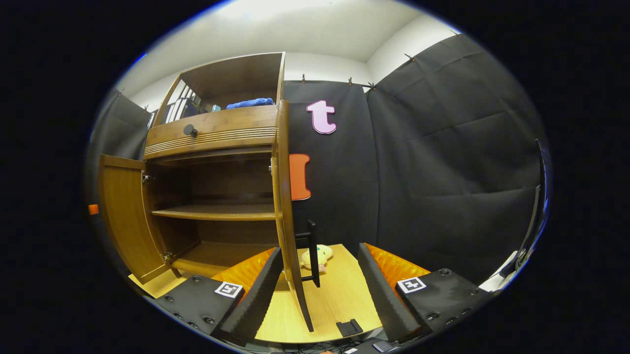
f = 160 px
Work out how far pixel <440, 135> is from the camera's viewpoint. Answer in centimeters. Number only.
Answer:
58.9
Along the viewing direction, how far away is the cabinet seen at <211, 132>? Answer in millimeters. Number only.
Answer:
387
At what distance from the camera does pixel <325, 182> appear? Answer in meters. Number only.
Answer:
1.006
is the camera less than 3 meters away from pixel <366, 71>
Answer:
yes
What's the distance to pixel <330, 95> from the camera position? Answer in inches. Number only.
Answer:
41.5
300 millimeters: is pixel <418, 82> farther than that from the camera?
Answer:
yes
